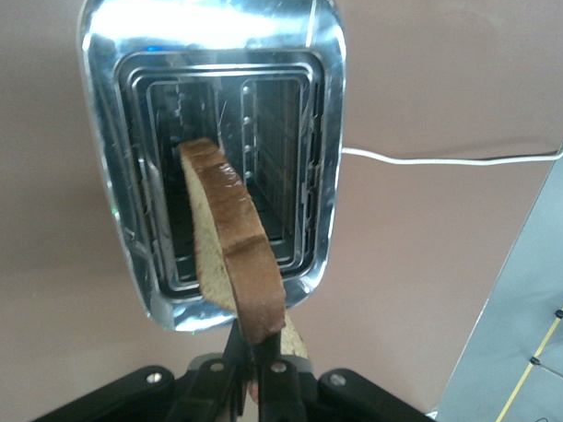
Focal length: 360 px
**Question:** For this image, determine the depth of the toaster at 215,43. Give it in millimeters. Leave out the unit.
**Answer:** 192

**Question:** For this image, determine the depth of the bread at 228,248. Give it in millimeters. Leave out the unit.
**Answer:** 140

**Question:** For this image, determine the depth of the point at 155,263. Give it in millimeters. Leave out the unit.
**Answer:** 247

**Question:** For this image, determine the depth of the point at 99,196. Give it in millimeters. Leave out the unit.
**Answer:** 394

